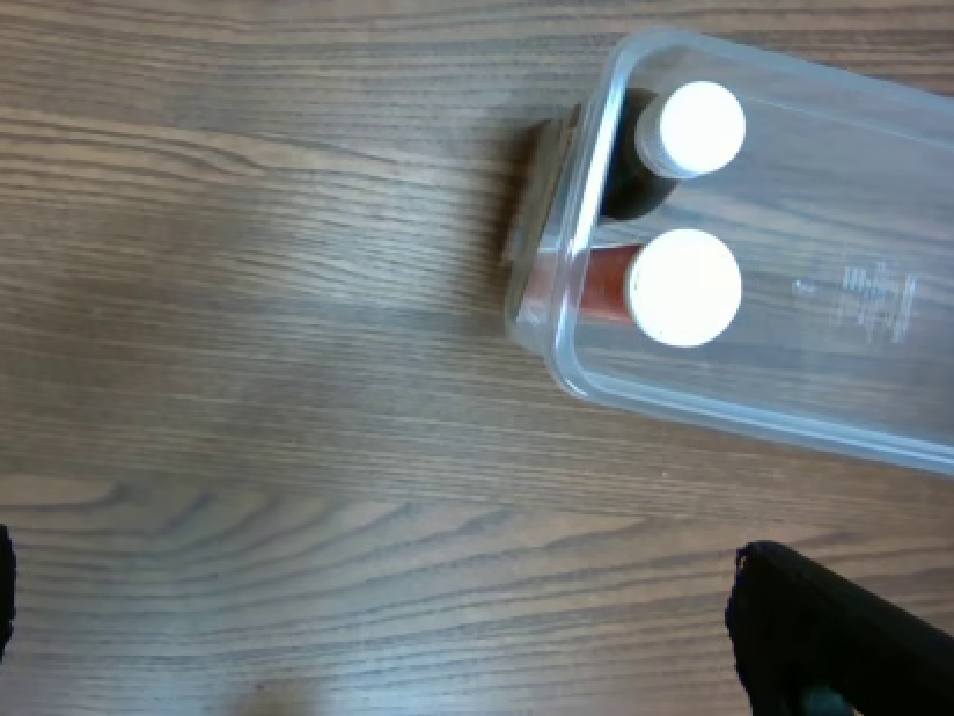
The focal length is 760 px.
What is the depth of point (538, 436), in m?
0.360
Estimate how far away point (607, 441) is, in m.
0.365
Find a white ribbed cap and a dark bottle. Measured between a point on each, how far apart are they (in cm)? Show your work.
White ribbed cap: at (681, 288), depth ≈ 21.7 cm
Dark bottle: at (681, 128), depth ≈ 24.0 cm
Gap across the image ≈ 5.2 cm
Depth gap = 24.0 − 21.7 = 2.3 cm
Distance = √(gap across the image² + depth gap²) = √(5.2² + 2.3²) = 5.7 cm
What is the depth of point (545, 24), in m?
0.353
